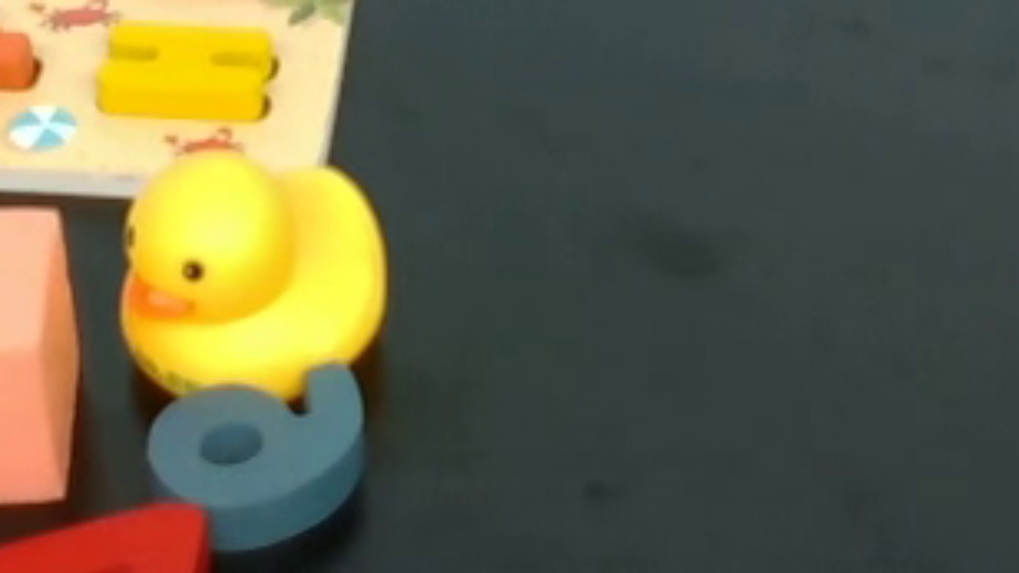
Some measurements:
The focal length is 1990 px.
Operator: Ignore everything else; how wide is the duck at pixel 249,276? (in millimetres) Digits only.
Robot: 38
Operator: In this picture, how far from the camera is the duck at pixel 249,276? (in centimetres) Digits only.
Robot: 27.6
